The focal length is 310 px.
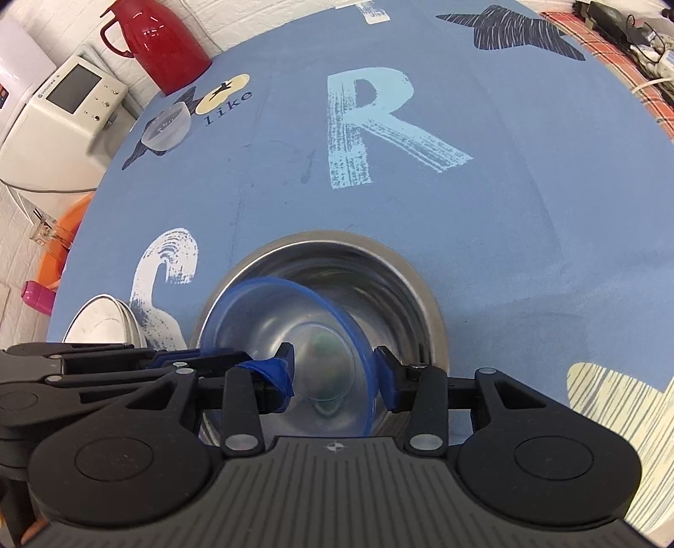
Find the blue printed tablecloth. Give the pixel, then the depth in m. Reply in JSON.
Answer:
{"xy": [274, 186], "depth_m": 0.277}

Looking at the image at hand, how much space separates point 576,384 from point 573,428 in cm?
12.2

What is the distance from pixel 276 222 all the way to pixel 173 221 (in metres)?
0.146

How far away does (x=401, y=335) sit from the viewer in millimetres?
141

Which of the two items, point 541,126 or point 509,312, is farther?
point 541,126

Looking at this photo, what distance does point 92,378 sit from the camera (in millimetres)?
90

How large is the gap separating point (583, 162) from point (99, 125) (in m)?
0.878

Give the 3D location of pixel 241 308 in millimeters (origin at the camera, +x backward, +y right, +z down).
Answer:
(-157, -49, 18)

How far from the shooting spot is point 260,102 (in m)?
0.366

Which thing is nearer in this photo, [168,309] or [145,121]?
[168,309]

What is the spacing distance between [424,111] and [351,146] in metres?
0.078

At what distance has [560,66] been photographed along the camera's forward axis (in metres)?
0.234

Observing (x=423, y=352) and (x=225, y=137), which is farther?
(x=225, y=137)

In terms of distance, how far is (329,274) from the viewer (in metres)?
0.158

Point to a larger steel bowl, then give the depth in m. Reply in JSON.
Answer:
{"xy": [405, 270], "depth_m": 0.135}

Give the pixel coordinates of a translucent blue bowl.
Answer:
(291, 337)

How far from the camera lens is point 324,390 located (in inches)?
5.73

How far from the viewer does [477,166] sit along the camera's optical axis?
21.5 centimetres

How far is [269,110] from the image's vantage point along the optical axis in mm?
348

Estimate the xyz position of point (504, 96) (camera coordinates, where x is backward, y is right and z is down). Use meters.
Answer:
(-0.237, 0.162, -0.172)
